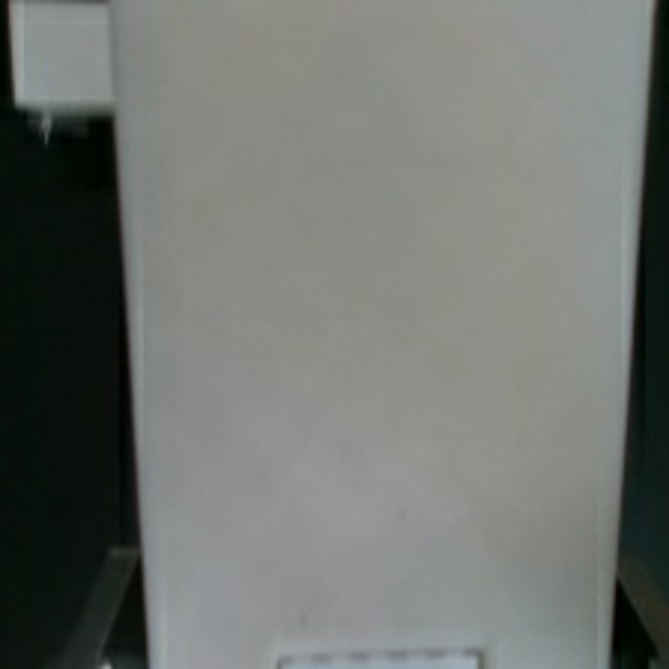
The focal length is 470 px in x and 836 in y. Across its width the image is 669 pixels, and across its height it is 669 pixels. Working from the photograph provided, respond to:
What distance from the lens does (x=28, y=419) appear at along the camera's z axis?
0.695 feet

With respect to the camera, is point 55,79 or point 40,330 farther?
point 40,330

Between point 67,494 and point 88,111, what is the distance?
0.326 ft

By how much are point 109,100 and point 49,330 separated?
0.072 m

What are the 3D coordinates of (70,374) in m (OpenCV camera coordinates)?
(-0.121, 0.012, 0.213)

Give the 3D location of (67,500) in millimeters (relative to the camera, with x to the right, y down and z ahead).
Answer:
(-125, 44, 217)

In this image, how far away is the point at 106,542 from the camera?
0.222 m

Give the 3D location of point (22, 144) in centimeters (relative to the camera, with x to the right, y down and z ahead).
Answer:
(-13.5, -4.4, 20.1)

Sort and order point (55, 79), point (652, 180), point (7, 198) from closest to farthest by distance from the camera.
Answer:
point (55, 79) < point (7, 198) < point (652, 180)

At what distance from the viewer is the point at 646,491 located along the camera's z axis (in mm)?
262

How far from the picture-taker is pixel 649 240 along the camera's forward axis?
0.249 m

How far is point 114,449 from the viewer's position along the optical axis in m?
0.219

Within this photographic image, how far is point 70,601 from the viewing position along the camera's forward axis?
0.726 ft

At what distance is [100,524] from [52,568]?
24mm

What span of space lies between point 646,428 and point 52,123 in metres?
0.306

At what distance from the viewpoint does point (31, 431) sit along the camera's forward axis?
0.212 m

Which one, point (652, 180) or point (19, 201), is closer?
point (19, 201)

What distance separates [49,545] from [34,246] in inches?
3.04

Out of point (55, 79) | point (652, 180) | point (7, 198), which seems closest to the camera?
point (55, 79)

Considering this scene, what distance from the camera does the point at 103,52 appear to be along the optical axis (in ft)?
0.576

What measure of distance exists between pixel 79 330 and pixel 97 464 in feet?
0.117

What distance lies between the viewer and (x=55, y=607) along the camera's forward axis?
220 millimetres
